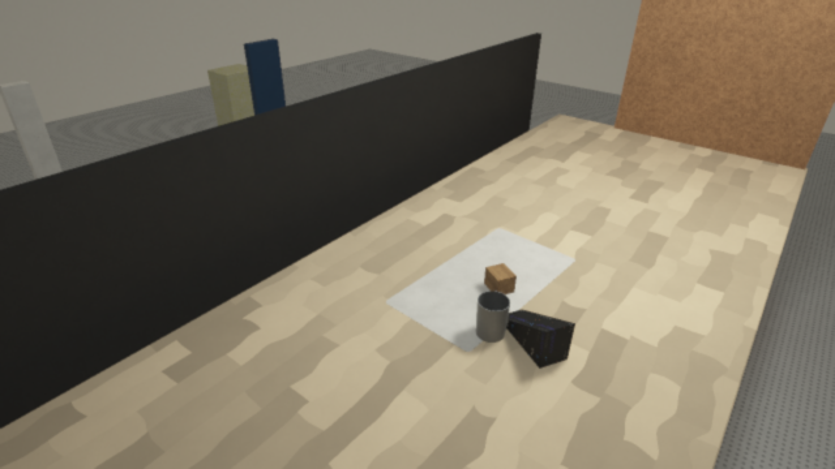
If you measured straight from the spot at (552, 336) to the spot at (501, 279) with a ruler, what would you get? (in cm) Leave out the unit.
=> 20
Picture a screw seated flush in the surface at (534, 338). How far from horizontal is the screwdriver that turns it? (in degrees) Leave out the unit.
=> 0
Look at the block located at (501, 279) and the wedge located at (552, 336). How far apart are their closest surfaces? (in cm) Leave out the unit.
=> 5
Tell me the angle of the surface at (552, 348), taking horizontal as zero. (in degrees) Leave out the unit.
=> 90
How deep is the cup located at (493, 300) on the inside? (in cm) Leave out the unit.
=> 7
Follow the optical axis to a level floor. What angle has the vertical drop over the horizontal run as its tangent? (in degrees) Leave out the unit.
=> 31
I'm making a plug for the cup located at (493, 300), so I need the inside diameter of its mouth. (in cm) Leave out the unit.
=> 5
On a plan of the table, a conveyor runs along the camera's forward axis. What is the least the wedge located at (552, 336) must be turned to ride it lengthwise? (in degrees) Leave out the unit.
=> 23
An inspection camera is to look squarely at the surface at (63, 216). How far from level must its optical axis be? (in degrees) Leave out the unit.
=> 0
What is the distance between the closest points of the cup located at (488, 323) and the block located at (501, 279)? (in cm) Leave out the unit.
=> 8
